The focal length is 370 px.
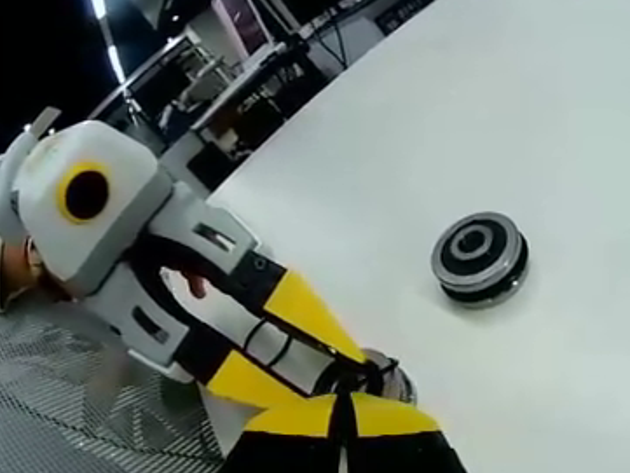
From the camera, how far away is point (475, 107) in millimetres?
266

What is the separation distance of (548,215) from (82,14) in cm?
468.6

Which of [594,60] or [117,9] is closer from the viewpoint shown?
[594,60]

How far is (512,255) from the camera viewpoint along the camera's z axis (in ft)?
0.433

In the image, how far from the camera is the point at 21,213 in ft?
0.410

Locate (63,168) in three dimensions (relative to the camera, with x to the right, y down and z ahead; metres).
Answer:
(-0.107, -0.028, 0.129)

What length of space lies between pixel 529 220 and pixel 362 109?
1.055 ft

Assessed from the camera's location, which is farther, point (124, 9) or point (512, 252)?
point (124, 9)

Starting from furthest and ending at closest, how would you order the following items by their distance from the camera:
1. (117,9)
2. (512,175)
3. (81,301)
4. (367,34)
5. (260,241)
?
(117,9), (367,34), (260,241), (512,175), (81,301)

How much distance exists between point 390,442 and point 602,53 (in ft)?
1.000

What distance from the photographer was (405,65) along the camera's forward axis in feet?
1.519

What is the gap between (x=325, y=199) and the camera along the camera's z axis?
31.9cm

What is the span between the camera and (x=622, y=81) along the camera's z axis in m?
0.165

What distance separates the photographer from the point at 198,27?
4770 mm

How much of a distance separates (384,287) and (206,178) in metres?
4.012

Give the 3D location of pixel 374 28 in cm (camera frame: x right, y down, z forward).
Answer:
(34.4, -121.9, 191.2)

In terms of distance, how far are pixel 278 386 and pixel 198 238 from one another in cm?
8.0

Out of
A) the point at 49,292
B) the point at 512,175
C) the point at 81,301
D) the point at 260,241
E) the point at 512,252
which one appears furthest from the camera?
the point at 260,241

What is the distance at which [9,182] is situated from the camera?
133 millimetres

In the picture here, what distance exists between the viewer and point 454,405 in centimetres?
12.3

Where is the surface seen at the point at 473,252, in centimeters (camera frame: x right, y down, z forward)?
(6.5, 0.7, 14.3)

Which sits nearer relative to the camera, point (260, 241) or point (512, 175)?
point (512, 175)

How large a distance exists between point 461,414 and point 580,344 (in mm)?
51
